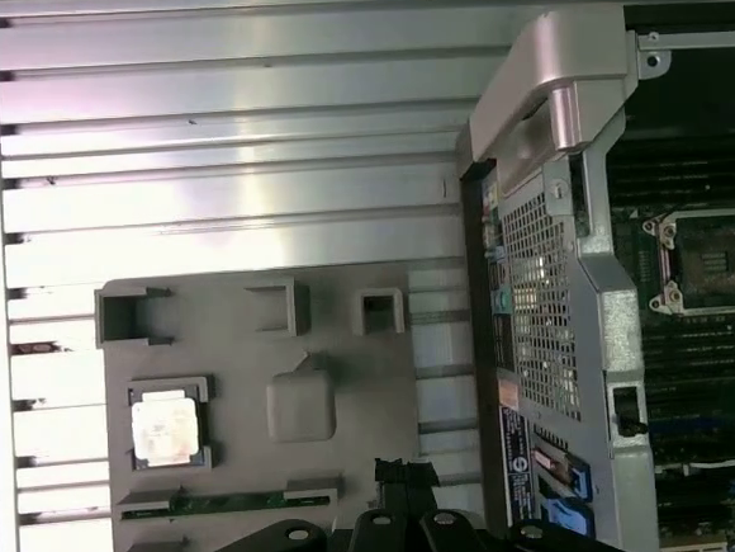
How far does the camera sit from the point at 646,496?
7.67 inches

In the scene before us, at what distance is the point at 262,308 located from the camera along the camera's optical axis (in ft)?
1.171

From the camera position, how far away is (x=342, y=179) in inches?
14.64

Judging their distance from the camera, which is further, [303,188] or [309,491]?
[303,188]

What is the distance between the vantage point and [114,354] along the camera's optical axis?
1.154ft

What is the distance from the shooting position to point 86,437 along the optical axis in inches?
13.89

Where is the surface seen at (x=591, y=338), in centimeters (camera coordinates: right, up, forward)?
(9.4, -2.6, 20.7)

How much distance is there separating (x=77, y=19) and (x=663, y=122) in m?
0.423

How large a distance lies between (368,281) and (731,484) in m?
0.293

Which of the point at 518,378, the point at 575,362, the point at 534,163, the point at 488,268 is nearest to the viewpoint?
the point at 575,362

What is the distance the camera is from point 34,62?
36.9cm

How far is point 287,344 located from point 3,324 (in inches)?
8.01

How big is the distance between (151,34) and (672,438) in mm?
458

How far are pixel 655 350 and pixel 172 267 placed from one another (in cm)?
35.1

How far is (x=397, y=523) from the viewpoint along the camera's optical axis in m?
0.108

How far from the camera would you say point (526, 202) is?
0.901 ft

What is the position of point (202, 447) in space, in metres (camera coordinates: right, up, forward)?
(-0.113, -0.117, 0.338)

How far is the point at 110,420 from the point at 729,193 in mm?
473

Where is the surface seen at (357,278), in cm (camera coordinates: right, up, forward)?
(-0.7, -0.2, 36.3)

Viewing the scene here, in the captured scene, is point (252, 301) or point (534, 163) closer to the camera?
point (534, 163)

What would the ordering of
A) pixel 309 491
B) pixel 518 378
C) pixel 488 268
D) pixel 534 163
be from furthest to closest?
pixel 488 268 > pixel 309 491 > pixel 518 378 > pixel 534 163

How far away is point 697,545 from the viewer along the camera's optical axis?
1.117 feet

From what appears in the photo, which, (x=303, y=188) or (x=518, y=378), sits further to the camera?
(x=303, y=188)
